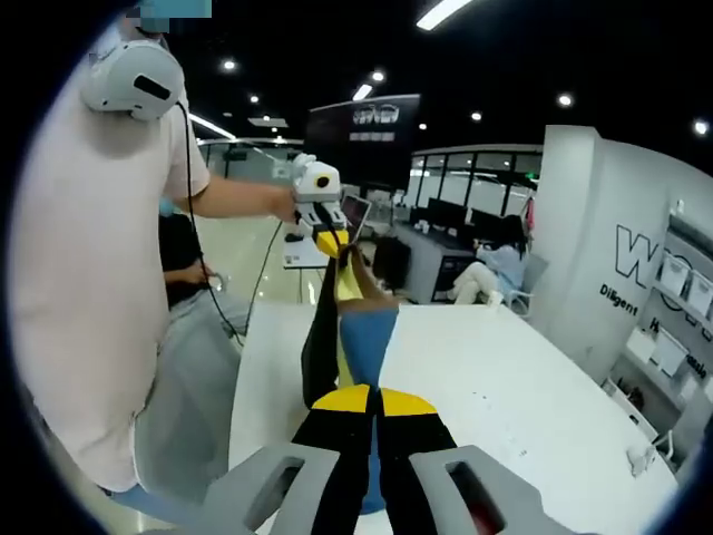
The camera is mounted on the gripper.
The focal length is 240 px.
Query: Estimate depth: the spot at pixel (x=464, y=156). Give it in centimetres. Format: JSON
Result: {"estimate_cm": 427.1}
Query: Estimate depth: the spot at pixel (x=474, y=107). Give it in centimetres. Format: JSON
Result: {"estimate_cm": 264.5}
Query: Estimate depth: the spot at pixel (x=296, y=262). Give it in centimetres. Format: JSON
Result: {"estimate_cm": 86.3}
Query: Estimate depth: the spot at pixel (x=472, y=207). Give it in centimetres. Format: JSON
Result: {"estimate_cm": 397.2}
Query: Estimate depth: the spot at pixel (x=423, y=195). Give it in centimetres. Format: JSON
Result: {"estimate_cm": 569.2}
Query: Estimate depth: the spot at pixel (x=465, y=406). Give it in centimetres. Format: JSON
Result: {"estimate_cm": 49.7}
